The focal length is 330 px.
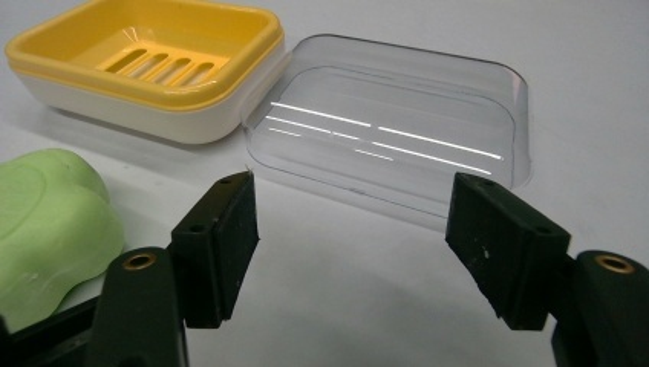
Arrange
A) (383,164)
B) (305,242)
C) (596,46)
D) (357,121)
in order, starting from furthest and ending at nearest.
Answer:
(596,46)
(357,121)
(383,164)
(305,242)

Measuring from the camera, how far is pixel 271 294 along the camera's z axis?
0.121 meters

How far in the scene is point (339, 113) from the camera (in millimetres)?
186

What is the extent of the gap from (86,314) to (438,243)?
0.379 ft

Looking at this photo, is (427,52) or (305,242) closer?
(305,242)

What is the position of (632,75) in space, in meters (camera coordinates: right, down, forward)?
(0.195, -0.068, 0.209)

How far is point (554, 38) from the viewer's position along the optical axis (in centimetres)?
24.2

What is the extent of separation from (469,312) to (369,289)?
0.035m

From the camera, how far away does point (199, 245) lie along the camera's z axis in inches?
2.58

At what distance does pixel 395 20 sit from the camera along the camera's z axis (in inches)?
10.36

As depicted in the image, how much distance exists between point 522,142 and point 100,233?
190mm

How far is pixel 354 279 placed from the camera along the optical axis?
0.124m

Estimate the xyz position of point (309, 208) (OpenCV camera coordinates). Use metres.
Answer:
(-0.006, 0.011, 0.145)

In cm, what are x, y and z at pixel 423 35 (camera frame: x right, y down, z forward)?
(7.4, -11.0, 24.6)

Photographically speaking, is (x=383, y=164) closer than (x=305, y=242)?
No

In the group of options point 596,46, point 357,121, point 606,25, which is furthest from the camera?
point 606,25

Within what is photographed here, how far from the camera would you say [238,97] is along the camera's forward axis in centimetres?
15.8

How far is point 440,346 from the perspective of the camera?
10.9cm

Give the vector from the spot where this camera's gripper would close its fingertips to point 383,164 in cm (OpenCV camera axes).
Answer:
(2.0, -1.6, 4.9)

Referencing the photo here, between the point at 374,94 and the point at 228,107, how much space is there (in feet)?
0.287

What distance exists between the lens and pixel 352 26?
25.7 cm

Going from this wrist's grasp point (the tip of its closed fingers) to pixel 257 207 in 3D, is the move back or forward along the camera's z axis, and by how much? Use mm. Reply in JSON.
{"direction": "forward", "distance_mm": 34}

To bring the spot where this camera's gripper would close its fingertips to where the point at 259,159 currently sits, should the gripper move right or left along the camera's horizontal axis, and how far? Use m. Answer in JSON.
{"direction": "left", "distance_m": 0.041}

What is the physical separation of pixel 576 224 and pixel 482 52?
5.54 inches

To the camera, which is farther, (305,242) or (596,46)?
(596,46)

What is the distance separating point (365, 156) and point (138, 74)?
0.498ft

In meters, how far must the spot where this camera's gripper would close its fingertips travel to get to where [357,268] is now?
0.030
